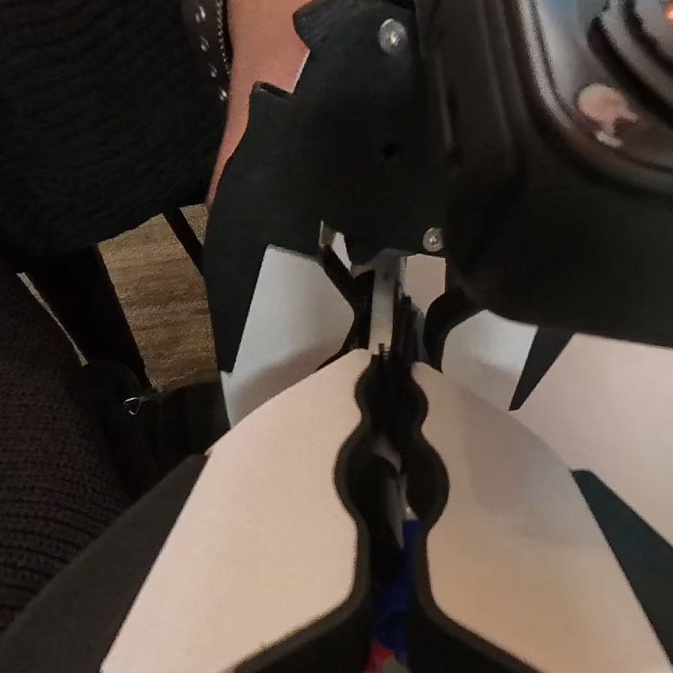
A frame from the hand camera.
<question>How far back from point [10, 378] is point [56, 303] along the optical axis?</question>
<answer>7.8 centimeters.</answer>
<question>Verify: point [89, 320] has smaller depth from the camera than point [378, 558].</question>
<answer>No.</answer>
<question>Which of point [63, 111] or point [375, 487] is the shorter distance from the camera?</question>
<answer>Point [375, 487].</answer>
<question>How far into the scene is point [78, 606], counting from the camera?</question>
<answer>7.2 centimeters.</answer>
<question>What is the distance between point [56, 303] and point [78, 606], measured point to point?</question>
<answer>30.1 centimeters.</answer>
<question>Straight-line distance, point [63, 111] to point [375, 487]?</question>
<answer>20.7 centimeters.</answer>
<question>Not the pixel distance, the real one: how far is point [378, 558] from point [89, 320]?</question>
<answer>27.9 centimeters.</answer>
